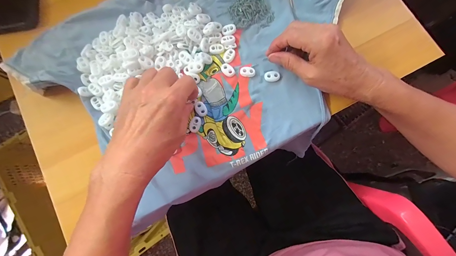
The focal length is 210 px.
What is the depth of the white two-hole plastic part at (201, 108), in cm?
29.9
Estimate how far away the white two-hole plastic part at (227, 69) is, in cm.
31.0
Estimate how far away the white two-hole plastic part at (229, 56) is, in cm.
31.3
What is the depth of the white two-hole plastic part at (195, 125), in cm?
29.4
